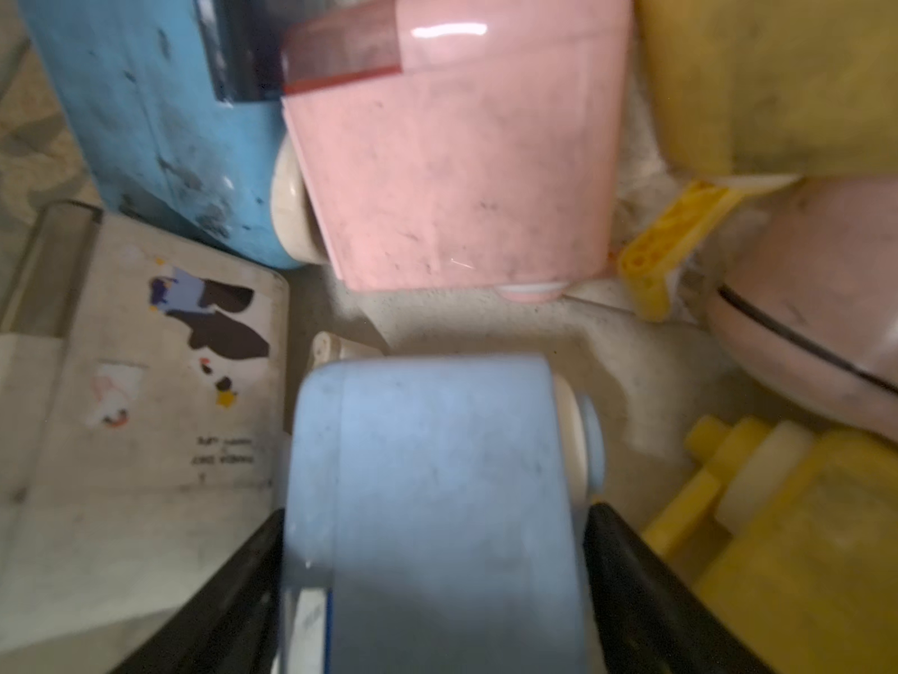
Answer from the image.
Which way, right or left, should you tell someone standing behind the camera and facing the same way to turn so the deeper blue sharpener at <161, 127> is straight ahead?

left

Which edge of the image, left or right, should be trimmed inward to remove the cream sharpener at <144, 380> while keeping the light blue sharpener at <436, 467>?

left

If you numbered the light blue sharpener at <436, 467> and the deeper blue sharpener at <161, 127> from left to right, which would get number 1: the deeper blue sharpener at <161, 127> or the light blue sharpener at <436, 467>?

the deeper blue sharpener

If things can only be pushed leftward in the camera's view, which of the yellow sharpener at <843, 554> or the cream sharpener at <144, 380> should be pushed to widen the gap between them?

the cream sharpener

